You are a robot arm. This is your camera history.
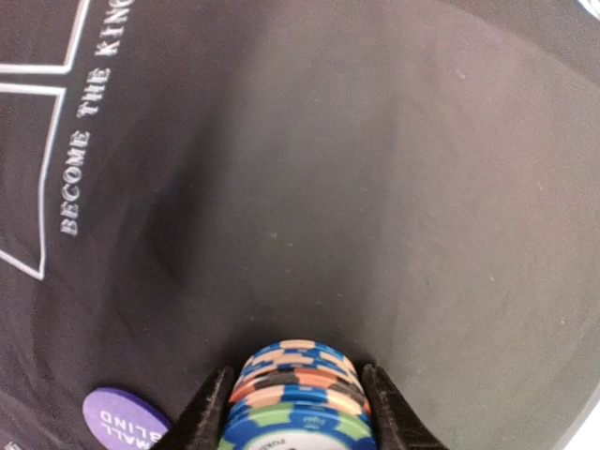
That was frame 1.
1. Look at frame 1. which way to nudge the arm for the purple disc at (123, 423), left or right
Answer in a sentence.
To grasp the purple disc at (123, 423), the jaws have to slide left.
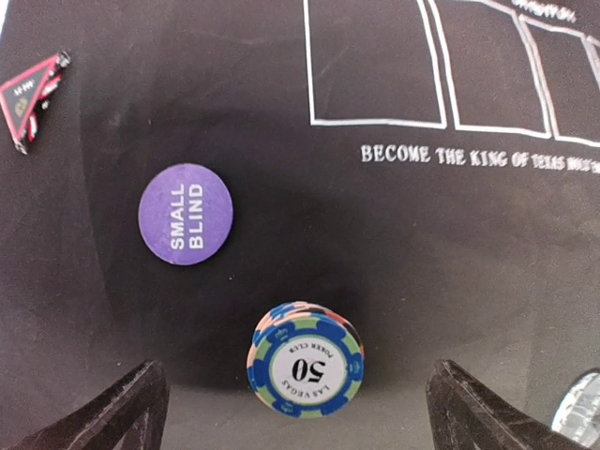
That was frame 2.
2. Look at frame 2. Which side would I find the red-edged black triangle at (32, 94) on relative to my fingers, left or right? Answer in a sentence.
Measured against the claw, the red-edged black triangle at (32, 94) lies left.
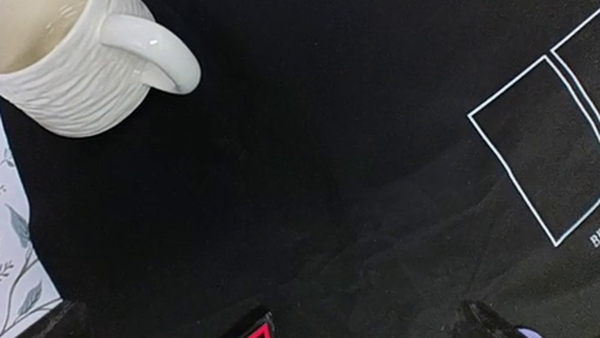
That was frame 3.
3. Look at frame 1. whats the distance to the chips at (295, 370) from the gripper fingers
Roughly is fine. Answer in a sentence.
The Euclidean distance from the gripper fingertips to the chips at (295, 370) is 3 centimeters.
